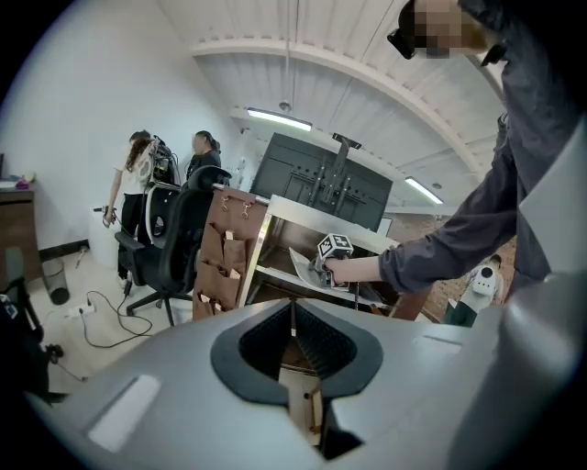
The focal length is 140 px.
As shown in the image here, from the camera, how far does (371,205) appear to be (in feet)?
3.71

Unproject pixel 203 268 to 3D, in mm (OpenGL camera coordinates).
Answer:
(-448, -167, -611)

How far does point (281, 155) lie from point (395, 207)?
5.45m

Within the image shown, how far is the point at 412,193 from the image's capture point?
3334mm

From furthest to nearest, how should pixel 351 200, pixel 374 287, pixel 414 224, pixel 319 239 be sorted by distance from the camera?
pixel 414 224 → pixel 351 200 → pixel 319 239 → pixel 374 287

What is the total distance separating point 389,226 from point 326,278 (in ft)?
10.56

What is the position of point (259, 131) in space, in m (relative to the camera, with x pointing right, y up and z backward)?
(-0.915, 2.778, -3.166)

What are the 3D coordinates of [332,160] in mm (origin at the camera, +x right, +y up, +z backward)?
(329, 628, -1057)

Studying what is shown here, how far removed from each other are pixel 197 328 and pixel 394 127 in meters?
2.92

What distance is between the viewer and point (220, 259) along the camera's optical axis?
1.924ft

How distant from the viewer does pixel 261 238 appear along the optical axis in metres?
0.55

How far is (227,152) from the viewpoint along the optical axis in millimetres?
2939

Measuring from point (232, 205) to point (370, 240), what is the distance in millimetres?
591

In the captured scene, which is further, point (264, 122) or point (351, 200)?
point (264, 122)

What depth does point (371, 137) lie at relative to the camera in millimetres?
2125

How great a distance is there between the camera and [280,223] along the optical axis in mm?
980

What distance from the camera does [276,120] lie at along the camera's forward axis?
2.02 meters

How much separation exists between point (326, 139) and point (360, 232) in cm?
315.7

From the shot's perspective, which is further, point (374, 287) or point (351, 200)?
point (351, 200)

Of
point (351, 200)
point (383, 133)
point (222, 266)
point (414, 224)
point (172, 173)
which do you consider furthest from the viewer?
point (414, 224)

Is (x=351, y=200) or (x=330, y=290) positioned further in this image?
(x=351, y=200)

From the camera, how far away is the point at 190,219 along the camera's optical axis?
0.64 meters

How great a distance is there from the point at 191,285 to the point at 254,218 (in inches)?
25.95
